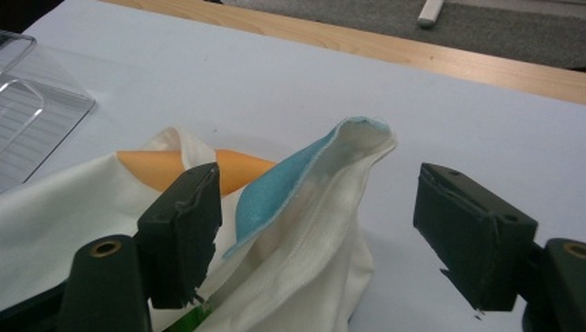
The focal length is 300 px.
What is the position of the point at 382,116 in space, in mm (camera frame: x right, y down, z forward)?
(76, -41, 254)

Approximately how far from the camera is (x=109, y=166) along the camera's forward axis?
7.11 inches

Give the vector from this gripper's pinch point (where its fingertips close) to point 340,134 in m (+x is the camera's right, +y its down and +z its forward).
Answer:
(0.011, -0.019, 0.014)

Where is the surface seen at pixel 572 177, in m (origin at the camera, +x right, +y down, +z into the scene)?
(0.196, 0.009, 0.208)

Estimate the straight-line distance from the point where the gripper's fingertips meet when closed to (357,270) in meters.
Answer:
0.101

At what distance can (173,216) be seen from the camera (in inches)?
2.63

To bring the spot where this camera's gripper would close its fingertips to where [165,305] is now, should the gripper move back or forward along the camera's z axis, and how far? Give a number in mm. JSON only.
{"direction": "back", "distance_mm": 43}

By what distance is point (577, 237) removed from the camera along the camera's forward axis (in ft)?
0.621

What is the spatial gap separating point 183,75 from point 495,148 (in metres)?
0.293

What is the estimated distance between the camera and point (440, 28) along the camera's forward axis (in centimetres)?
120.6

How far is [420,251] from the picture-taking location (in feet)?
0.645

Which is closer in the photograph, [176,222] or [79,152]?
[176,222]

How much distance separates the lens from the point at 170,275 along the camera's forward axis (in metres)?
0.068

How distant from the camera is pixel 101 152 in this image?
0.902 feet

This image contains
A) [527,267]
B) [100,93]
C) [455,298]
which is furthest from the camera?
[100,93]

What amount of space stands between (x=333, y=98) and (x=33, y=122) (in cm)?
30.4

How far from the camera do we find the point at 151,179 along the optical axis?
0.184m

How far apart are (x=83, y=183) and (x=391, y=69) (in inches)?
10.22

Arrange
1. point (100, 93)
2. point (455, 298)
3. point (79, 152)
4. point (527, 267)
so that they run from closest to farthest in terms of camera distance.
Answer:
point (527, 267) → point (455, 298) → point (79, 152) → point (100, 93)

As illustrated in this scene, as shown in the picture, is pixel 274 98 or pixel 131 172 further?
pixel 274 98

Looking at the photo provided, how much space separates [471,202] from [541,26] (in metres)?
1.501

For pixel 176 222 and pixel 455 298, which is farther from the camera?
pixel 455 298

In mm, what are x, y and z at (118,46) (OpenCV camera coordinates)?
(-208, -142, 356)

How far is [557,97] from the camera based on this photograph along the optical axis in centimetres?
26.0

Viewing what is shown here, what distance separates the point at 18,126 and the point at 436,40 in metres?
1.293

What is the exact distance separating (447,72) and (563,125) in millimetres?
104

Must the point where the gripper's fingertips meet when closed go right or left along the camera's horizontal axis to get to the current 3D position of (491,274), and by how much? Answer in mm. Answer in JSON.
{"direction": "right", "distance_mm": 36}
